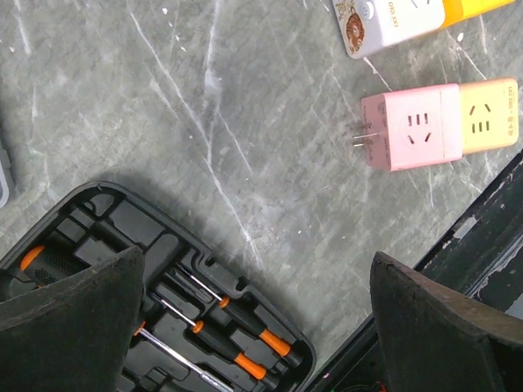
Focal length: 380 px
### If the yellow cube plug at <489, 97> were spun around to face directly away from the white plug at <378, 22>, which side of the picture would it be facing, right or left?
right

### Should the operator aim the camera further left or right to push the yellow cube plug at <489, 97> out of the frame sooner?
left

### Assuming grippers parked at each side edge of the image and the closer one picks things up, will the left gripper pick up the white plug at <378, 22>?
no

### If you swept your eyes up from the bottom edge of the picture, which of the yellow cube plug at <489, 97> or the white plug at <378, 22> would you come to first?
the yellow cube plug

### A horizontal line sweeps down the photo from the top edge. Which of the white plug at <378, 22> or the yellow cube plug at <489, 97> does it touch first?
the white plug

